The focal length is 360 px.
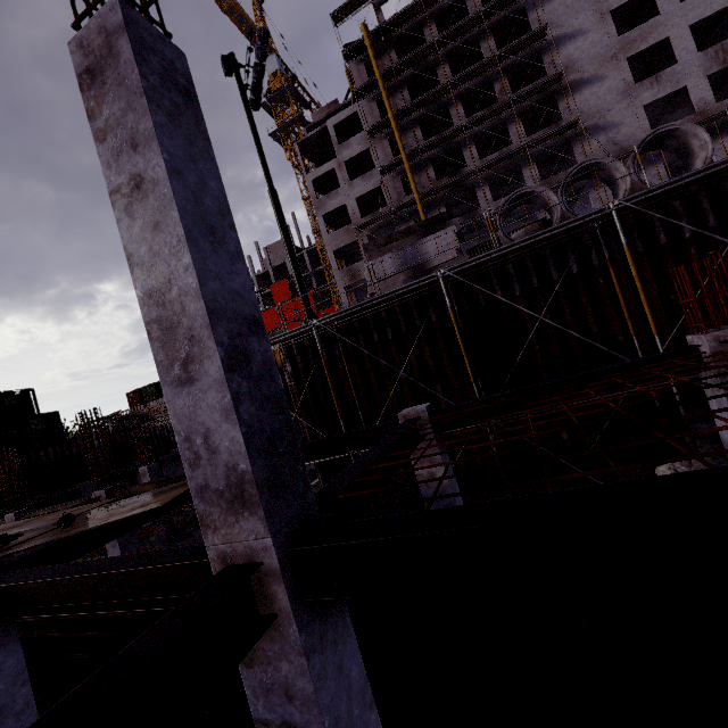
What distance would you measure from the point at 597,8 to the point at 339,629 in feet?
144

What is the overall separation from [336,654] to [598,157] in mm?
12518

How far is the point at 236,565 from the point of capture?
2.53 m

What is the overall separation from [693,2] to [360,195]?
92.4 feet

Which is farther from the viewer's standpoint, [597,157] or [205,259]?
[597,157]

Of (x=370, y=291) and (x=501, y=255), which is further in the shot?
(x=370, y=291)

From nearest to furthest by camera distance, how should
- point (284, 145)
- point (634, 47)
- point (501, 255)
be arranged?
1. point (501, 255)
2. point (634, 47)
3. point (284, 145)

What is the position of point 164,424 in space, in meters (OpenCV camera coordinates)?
(-21.68, 6.61, 39.53)

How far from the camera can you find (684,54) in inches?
1064

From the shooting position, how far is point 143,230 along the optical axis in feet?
8.75

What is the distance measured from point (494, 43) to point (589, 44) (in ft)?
24.7

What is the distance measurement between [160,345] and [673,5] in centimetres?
4358

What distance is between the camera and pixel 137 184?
2.66 m

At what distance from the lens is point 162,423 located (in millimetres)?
35844

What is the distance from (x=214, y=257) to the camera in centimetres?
273

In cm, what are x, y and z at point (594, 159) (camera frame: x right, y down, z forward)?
(633, -561, 1001)

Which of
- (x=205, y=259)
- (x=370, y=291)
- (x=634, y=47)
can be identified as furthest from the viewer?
(x=634, y=47)

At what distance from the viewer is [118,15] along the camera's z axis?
103 inches

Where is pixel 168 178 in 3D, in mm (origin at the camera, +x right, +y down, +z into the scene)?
(-1365, -1301, 2547)

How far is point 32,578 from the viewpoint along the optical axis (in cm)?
382

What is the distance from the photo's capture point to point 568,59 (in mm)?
29672

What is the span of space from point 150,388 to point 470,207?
43.7m
